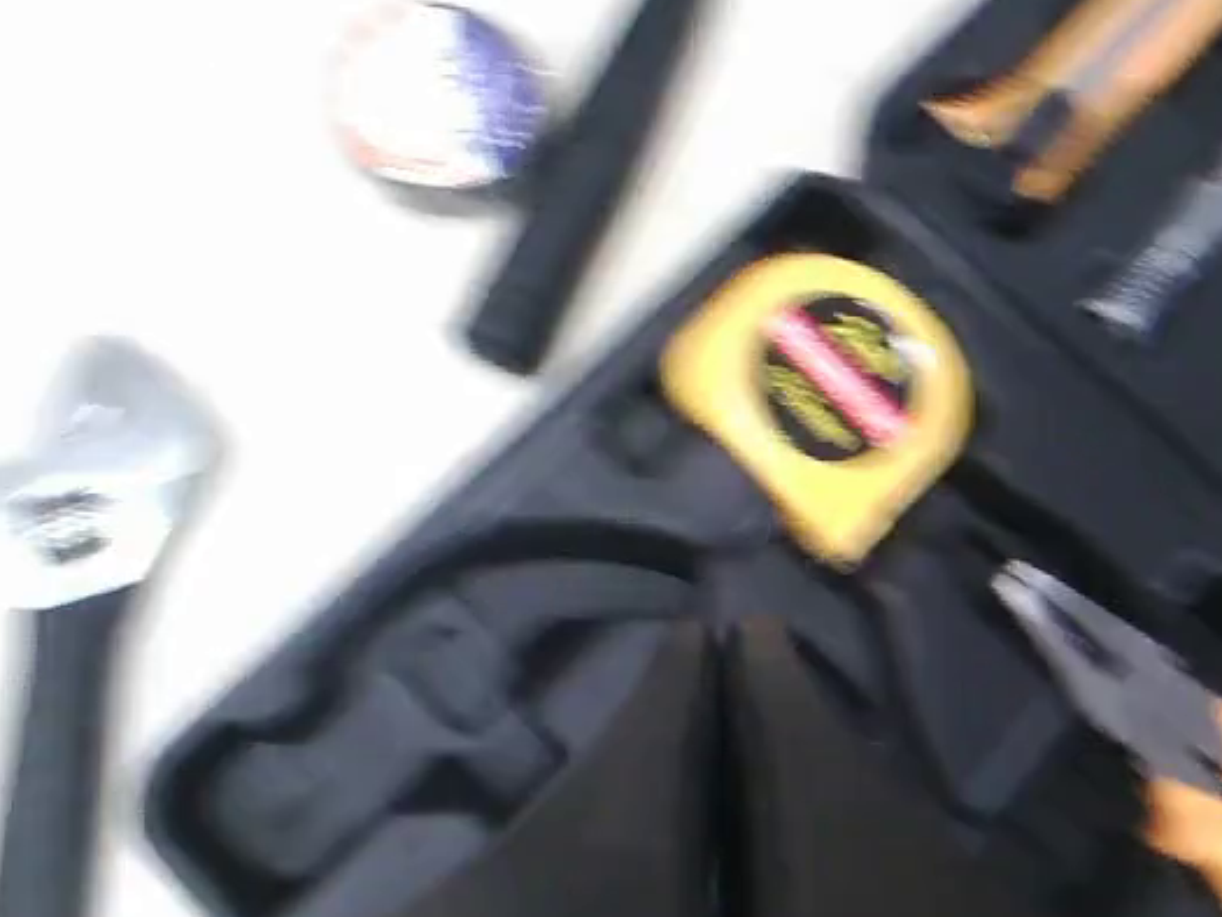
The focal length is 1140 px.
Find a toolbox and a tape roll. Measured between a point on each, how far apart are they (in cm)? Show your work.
Toolbox: pixel (368, 766), depth ≈ 23.6 cm
Tape roll: pixel (434, 89), depth ≈ 30.9 cm
Difference across the image ≈ 15.9 cm
Depth difference = 30.9 - 23.6 = 7.3 cm
Straight-line distance = sqrt(difference across the image^2 + depth difference^2) = sqrt(15.9^2 + 7.3^2) = 17.5 cm
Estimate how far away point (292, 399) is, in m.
0.279
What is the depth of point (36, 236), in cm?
28.4
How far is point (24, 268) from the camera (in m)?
0.281
